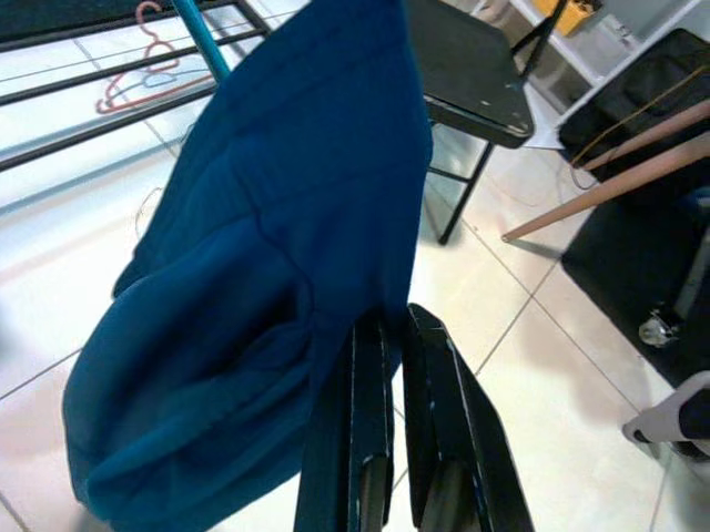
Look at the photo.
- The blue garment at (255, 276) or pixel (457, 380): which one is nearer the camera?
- Pixel (457, 380).
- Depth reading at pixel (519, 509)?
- That's 63mm.
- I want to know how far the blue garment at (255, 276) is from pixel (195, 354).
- Around 37mm, point to point.
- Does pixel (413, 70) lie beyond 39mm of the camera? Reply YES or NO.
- YES
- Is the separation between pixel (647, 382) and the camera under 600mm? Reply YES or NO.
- NO
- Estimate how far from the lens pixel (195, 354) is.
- Maybe 136mm.
